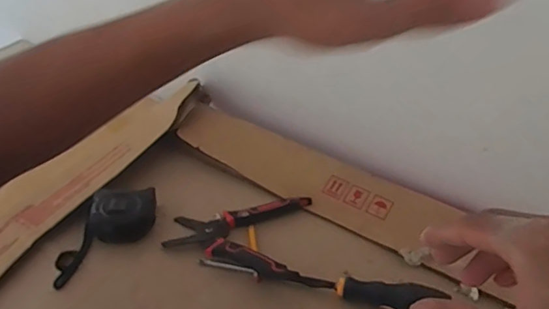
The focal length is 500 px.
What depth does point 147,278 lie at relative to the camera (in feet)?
1.702

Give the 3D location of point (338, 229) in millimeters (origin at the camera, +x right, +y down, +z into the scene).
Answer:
(75, 87, 580)

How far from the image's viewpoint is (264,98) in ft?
2.360

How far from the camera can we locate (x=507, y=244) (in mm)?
238

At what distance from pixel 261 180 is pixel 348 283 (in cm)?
19.2

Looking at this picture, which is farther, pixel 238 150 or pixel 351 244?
pixel 238 150

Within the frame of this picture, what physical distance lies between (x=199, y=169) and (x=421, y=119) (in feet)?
0.929

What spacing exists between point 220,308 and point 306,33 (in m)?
0.326

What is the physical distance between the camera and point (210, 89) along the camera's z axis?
0.762m

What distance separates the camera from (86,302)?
0.496 m

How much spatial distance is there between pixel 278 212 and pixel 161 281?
157mm

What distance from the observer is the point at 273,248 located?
56.5cm

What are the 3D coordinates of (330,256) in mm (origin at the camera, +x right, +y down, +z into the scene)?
(62, 114, 556)

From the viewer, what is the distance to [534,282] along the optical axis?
0.728 ft

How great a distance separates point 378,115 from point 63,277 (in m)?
0.406

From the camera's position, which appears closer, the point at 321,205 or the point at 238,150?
the point at 321,205

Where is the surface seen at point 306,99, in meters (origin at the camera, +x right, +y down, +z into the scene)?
(0.043, -0.075, 0.680)

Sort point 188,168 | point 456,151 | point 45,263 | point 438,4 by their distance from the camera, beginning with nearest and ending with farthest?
point 438,4, point 45,263, point 456,151, point 188,168

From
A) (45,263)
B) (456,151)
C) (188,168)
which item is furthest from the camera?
(188,168)

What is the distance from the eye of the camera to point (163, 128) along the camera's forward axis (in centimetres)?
65.8

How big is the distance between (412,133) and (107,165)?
14.84 inches

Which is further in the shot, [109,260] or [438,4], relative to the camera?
[109,260]

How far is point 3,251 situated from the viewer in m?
0.533
